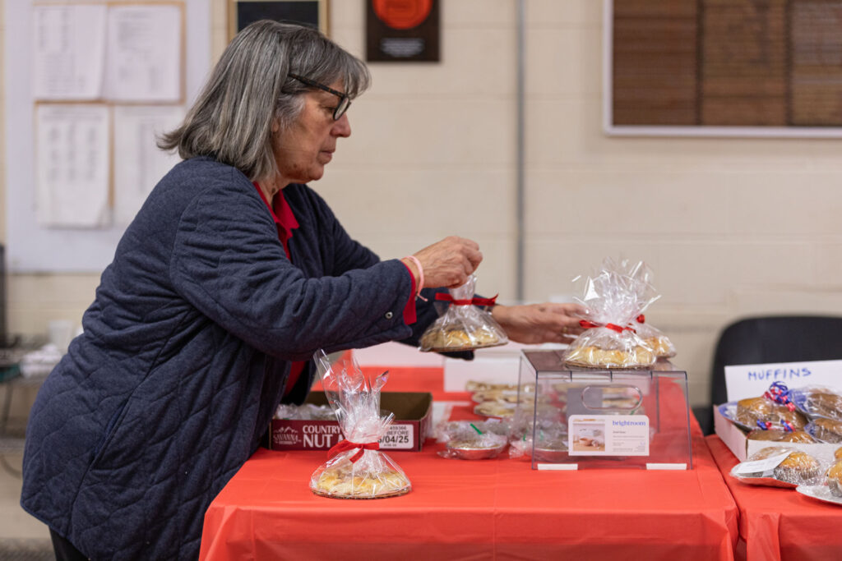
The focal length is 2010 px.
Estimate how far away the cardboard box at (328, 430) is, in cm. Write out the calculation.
Opposite edges: (271, 421), (431, 422)
Actual size: about 30.4 cm
Apparent size = sqrt((431 - 271)^2 + (422 - 421)^2) = 160 px
Depth = focal length * actual size / apparent size = 2010 * 30.4 / 160 = 381.9 cm
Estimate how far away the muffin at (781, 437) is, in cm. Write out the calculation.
Opposite edges: (747, 434), (813, 438)
Actual size: about 12.1 cm
Apparent size = sqrt((813 - 747)^2 + (438 - 434)^2) = 66 px
Depth = focal length * actual size / apparent size = 2010 * 12.1 / 66 = 368.5 cm
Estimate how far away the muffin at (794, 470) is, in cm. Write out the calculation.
Opposite edges: (775, 468), (820, 468)
Actual size: about 8.0 cm
Apparent size = 820 - 775 = 45 px
Depth = focal length * actual size / apparent size = 2010 * 8.0 / 45 = 357.3 cm
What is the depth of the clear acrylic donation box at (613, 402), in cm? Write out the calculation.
Opposite edges: (517, 409), (689, 409)
Actual size: about 32.1 cm
Apparent size = 689 - 517 = 172 px
Depth = focal length * actual size / apparent size = 2010 * 32.1 / 172 = 375.1 cm
